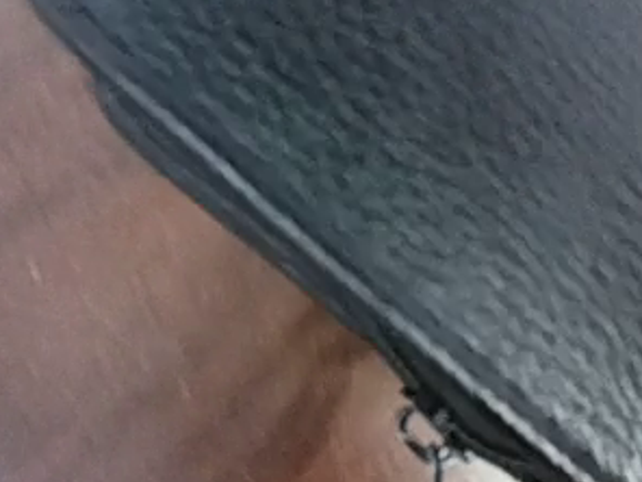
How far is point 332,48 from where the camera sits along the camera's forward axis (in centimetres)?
9.7

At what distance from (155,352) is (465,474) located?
0.05 m

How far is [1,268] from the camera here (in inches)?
4.26

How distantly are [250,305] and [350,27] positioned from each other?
4.3cm

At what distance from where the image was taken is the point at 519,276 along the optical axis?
9.3 centimetres

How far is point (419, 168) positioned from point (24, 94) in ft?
0.21

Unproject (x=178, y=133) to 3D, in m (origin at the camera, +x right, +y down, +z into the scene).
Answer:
(-0.020, -0.015, 0.099)

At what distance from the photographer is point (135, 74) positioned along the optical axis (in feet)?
0.33

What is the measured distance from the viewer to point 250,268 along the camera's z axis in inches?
4.27

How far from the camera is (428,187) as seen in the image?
0.310 ft

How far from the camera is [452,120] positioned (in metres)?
0.10

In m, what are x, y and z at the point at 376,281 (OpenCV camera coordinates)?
(0.007, 0.005, 0.094)

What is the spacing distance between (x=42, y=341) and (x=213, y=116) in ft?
0.15

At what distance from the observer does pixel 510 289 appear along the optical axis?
0.09 m

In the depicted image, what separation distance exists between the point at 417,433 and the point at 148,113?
0.204 feet

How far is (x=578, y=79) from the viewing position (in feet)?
0.31

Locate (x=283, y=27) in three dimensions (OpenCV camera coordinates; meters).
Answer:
(-0.005, -0.029, 0.098)

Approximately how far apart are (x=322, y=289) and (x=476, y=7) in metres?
0.04
